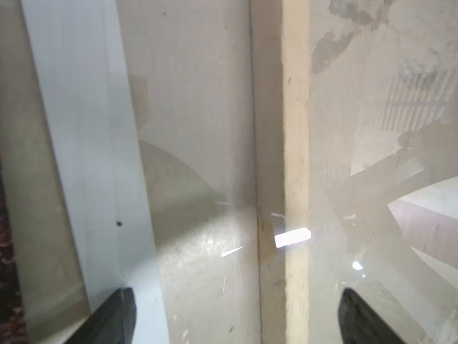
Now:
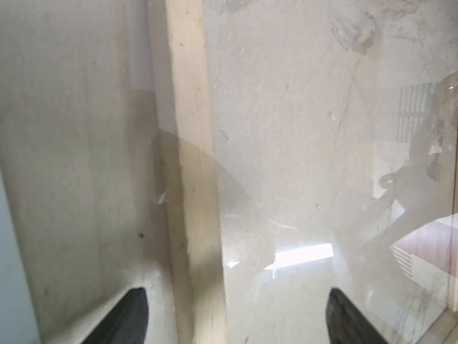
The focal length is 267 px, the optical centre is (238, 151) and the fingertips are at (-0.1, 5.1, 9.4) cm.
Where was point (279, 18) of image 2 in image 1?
[355, 70]
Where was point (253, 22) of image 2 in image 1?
[333, 78]
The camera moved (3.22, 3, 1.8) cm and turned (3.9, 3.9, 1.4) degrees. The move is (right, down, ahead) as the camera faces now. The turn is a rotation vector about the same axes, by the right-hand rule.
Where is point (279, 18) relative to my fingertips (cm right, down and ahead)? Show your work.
Same point in image 1: (355, 70)
Lens distortion: small
Without the rotation = (355, 70) rotated by (-3.9, -3.9, -1.4) degrees = (330, 89)
Disparity in y = 89 - 18 = 71 px
Pixels from centre = 89 - 151 = -62 px
Depth = (focal length · move down - pixels from centre · move ahead) / disparity = (267 · 3 - (-62) · 1.8) / 71 = (801 - (-111.6)) / 71 = 912.6 / 71 = 12.9 cm
Right of the camera ≈ 2.0 cm
Down from the camera ≈ -6.1 cm
Offset = (right, down, depth) - fingertips = (2.0, -6.1, 12.9) - (-0.1, 5.1, 9.4) = (2.1, -11.2, 3.5) cm
Between the fingers? no
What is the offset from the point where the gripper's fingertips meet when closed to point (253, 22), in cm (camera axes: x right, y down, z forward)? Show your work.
Same point in image 1: (333, 78)
Lens distortion: small
Without the rotation = (333, 78) rotated by (-3.9, -3.9, -1.4) degrees = (310, 97)
Disparity in y = 97 - 22 = 75 px
Pixels from centre = 97 - 151 = -54 px
Depth = (focal length · move down - pixels from centre · move ahead) / disparity = (267 · 3 - (-54) · 1.8) / 75 = (801 - (-97.2)) / 75 = 898.2 / 75 = 12.0 cm
Right of the camera ≈ 0.7 cm
Down from the camera ≈ -5.4 cm
Offset = (right, down, depth) - fingertips = (0.7, -5.4, 12.0) - (-0.1, 5.1, 9.4) = (0.8, -10.5, 2.6) cm
Between the fingers? no
